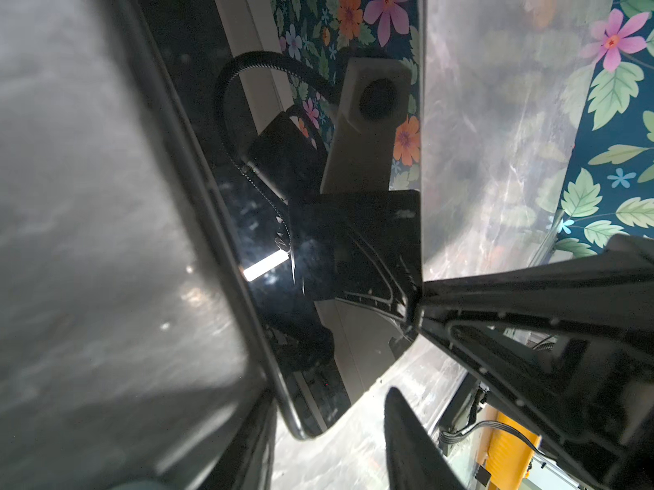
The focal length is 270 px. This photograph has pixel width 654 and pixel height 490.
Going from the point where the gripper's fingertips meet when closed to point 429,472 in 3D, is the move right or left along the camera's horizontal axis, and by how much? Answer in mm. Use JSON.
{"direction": "right", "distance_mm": 21}

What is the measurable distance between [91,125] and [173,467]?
0.083 metres

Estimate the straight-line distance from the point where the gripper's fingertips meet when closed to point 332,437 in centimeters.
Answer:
5.6

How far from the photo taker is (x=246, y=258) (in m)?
0.074

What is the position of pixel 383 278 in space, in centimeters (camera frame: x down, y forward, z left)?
(1.3, 10.8, -2.2)

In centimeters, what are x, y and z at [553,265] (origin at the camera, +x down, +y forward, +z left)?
(0.8, 11.0, -9.3)

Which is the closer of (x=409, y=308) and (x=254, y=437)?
(x=254, y=437)

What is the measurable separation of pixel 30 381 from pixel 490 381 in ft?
0.437

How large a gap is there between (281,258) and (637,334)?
10.3 centimetres

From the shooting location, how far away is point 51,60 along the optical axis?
42 millimetres

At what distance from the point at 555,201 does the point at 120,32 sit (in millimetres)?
506

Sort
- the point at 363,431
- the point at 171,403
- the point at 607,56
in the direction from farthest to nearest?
the point at 607,56
the point at 363,431
the point at 171,403

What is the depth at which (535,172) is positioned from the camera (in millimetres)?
267

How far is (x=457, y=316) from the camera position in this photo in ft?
0.350

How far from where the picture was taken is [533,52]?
17.3 cm

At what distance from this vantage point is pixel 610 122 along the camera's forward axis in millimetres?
377

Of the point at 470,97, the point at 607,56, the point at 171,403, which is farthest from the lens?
the point at 607,56

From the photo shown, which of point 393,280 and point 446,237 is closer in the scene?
point 393,280

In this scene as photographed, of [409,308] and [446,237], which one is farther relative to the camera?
[446,237]

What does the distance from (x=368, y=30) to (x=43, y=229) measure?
86 mm

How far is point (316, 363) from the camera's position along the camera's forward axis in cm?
10.1

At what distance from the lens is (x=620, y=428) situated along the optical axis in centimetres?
8.5

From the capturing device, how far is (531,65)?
0.582ft

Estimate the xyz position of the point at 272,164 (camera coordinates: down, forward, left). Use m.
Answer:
(-0.019, 0.071, 0.014)

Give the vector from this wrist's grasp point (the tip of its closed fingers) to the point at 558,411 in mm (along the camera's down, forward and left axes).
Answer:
(4, 3, -83)

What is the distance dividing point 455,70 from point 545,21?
120mm

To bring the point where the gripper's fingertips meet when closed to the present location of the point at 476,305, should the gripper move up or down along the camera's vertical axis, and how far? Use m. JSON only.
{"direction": "up", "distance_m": 0.031}
